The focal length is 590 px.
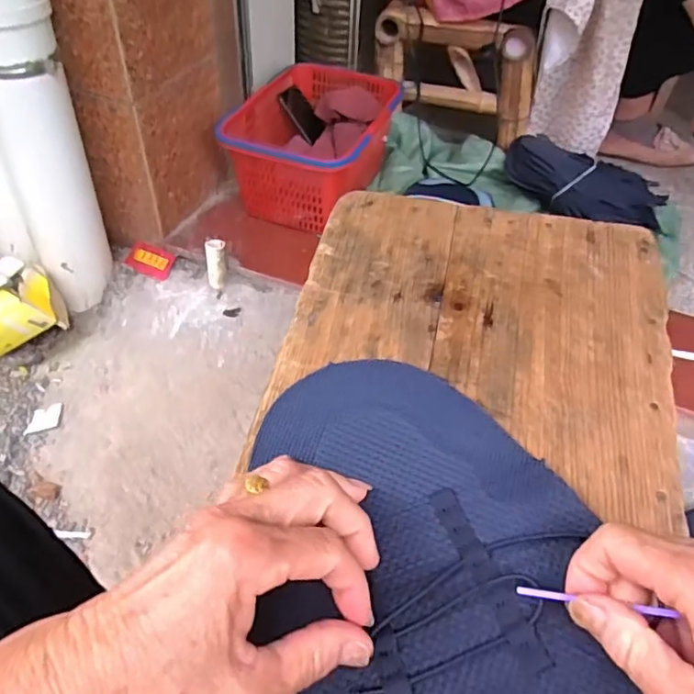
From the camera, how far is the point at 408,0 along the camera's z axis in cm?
102.5

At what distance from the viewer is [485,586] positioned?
0.938 feet

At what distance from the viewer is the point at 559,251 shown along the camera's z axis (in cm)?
42.0

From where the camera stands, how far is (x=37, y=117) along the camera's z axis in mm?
785

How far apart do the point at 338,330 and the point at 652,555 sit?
0.719 feet

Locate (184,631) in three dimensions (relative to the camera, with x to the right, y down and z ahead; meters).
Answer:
(-0.060, 0.105, 0.218)

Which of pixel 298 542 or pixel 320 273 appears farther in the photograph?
pixel 320 273

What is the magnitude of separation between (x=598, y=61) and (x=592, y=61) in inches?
0.40

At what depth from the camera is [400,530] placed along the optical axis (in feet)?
1.003

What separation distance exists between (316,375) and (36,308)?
699mm

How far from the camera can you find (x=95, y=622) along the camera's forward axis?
0.729ft

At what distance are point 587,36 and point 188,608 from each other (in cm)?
111.2

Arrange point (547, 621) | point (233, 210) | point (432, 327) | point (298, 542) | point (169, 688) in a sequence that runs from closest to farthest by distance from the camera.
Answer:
point (169, 688) → point (298, 542) → point (547, 621) → point (432, 327) → point (233, 210)

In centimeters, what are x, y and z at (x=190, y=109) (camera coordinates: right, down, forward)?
(-25.8, -39.1, 96.7)

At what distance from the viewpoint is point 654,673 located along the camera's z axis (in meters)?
0.227

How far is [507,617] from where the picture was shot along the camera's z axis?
278 mm

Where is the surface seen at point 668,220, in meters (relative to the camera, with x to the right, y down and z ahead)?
(0.605, -0.237, 1.103)

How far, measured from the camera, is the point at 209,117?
101.7 centimetres

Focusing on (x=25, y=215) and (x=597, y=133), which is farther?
(x=597, y=133)

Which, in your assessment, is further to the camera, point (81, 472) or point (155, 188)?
point (155, 188)

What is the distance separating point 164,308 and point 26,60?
1.271 feet

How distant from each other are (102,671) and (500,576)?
0.594ft

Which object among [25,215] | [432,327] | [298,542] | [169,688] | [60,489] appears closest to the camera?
[169,688]
